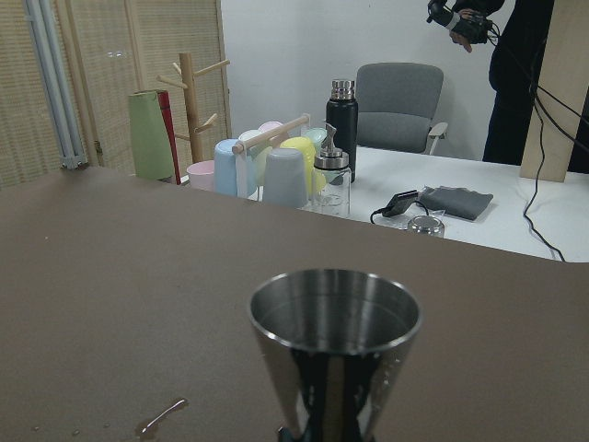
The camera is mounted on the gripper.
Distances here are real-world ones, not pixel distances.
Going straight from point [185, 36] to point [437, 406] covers 176 cm.
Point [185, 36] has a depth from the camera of 172 cm.
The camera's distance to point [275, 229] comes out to 55 cm.
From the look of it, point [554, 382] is 31 cm from the camera.
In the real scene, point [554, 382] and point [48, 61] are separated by 80 cm, point to point.
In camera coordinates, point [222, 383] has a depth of 32 cm.
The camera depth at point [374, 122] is 228 cm.
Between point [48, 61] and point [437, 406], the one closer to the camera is point [437, 406].
